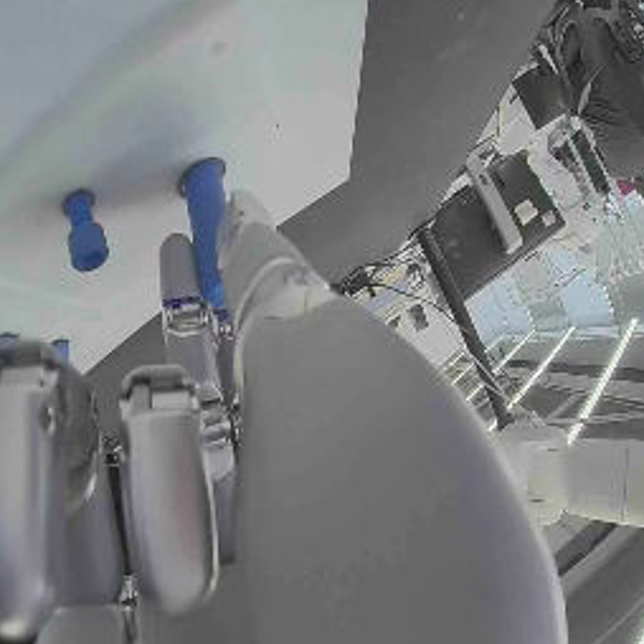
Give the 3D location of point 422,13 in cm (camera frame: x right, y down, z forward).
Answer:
(4.7, -11.5, 13.2)

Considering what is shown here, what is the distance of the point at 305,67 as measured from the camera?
0.12 metres

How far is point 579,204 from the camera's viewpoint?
2611 millimetres

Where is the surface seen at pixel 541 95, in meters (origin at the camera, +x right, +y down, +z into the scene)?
(1.451, -1.222, 1.833)

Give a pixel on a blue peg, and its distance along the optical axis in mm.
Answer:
(201, 224), 130 mm

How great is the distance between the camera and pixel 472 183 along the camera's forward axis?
123.1cm

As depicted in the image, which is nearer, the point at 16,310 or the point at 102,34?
the point at 102,34

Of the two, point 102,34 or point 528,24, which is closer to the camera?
point 102,34

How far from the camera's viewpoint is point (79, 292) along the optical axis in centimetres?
14.3

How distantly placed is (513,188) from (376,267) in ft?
3.28

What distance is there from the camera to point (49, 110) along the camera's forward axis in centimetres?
6.8

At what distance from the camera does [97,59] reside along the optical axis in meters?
0.07

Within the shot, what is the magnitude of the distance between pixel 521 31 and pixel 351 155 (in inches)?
5.63

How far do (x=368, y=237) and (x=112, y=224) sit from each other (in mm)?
354

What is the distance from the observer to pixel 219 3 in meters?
0.08

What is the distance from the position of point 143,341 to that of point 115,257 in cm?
13.3

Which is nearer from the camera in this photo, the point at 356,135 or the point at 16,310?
the point at 16,310

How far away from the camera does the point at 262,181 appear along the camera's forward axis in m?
0.18
